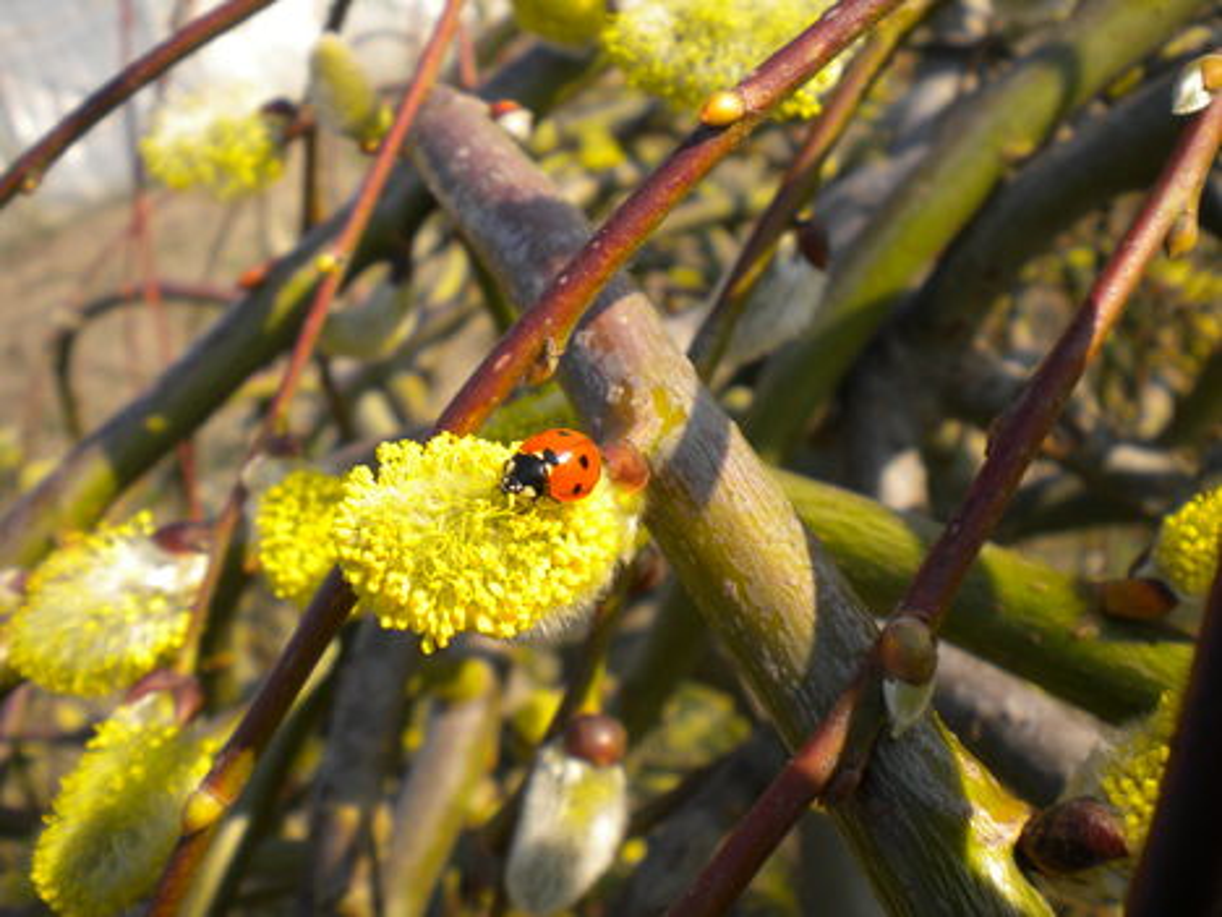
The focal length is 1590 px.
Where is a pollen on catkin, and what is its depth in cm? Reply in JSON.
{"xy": [473, 544], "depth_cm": 11.0}
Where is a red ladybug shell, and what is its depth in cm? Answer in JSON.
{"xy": [554, 466], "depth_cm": 10.9}
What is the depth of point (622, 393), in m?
0.127
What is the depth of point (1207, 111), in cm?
12.3
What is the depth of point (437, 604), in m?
0.110
